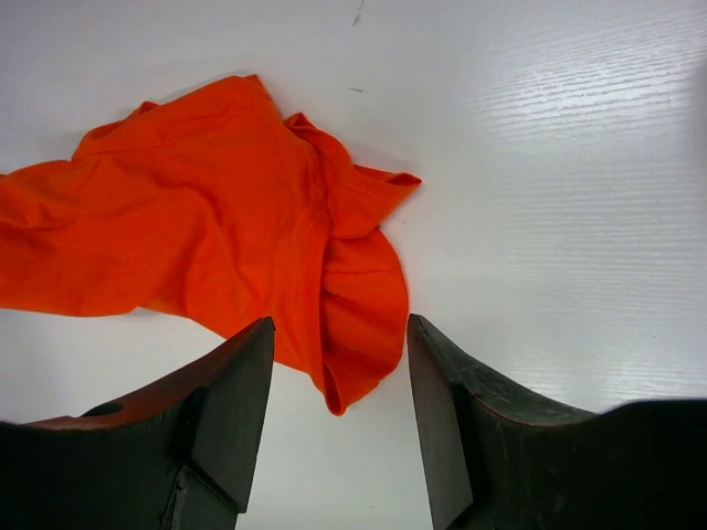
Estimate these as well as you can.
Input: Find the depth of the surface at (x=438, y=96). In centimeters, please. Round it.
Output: 31
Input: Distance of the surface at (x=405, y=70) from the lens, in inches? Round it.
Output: 12
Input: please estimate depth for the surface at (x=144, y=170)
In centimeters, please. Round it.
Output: 38
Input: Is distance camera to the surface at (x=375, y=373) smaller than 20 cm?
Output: no
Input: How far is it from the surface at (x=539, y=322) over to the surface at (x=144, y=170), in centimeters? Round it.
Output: 35
